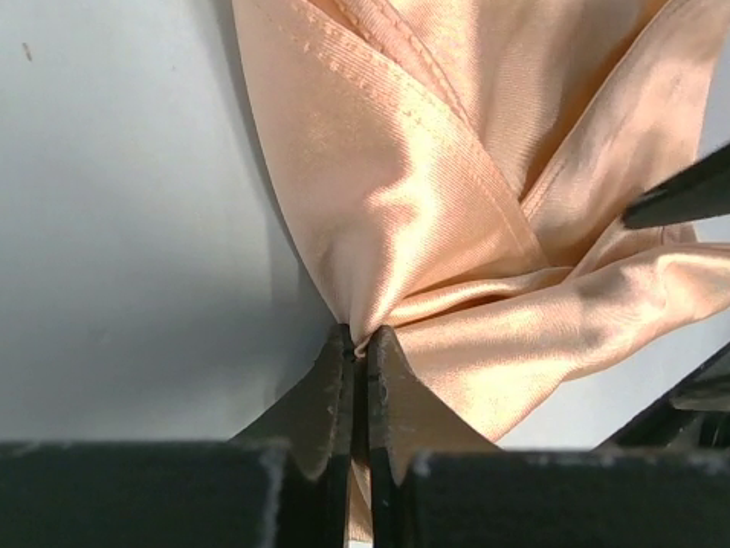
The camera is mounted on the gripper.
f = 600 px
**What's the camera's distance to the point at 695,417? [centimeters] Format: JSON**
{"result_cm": 39.1}

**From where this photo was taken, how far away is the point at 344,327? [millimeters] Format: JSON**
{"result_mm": 139}

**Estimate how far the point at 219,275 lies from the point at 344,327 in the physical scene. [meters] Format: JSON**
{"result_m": 0.032}

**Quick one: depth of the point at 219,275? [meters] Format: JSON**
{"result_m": 0.123}

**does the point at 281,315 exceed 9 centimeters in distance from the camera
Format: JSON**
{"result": true}

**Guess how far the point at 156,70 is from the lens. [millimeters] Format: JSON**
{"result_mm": 104}

